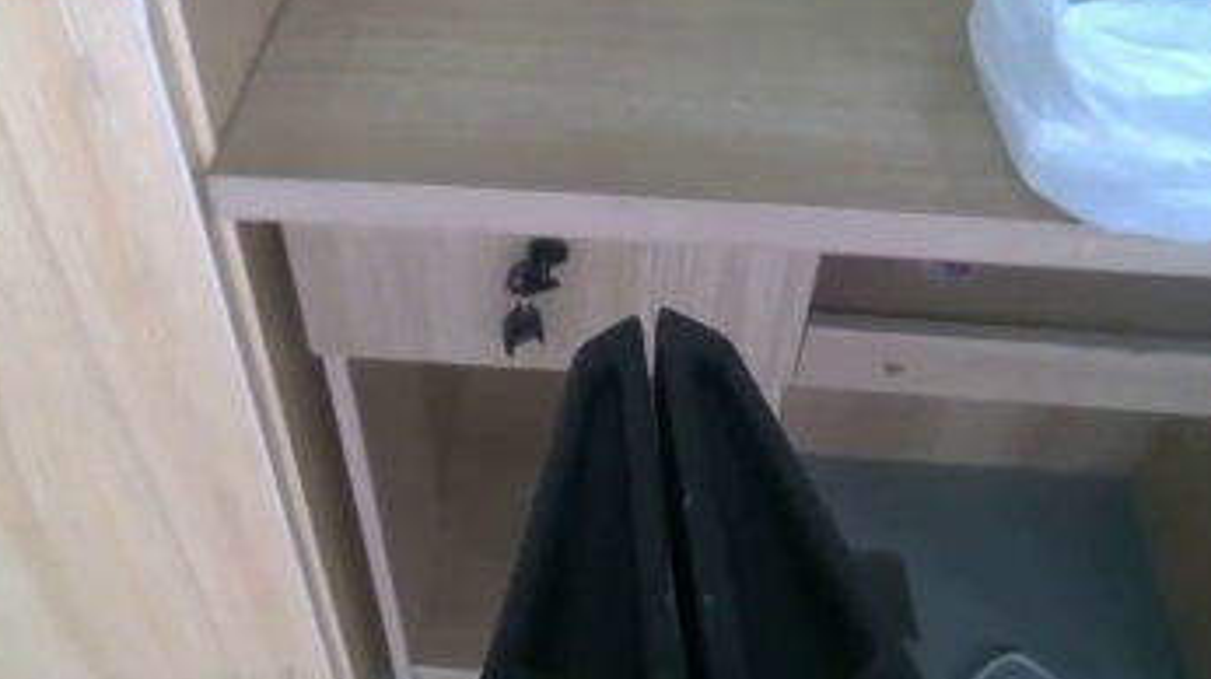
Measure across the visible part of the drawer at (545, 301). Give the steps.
Actual size ≈ 26.7 cm
Edges: (298, 284), (801, 319)
Apparent size = √((801 − 298)² + (319 − 284)²) = 504 px
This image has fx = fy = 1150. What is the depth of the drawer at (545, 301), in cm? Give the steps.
Distance = focal length × actual size / apparent size = 1150 × 26.7 / 504 = 60.9 cm
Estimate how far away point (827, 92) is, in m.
0.59
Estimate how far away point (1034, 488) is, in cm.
118.7
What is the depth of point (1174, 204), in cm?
51.0
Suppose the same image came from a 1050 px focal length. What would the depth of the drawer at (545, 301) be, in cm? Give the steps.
Distance = focal length × actual size / apparent size = 1050 × 26.7 / 504 = 55.6 cm
